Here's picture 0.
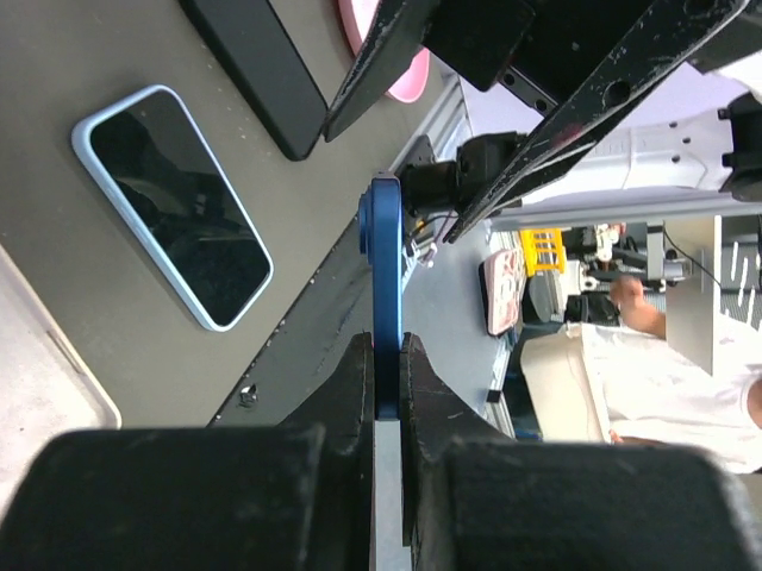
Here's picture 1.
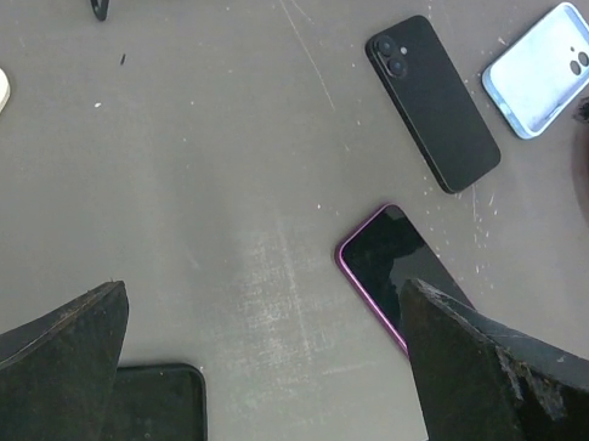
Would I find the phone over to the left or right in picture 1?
Right
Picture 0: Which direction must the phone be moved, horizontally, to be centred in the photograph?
Right
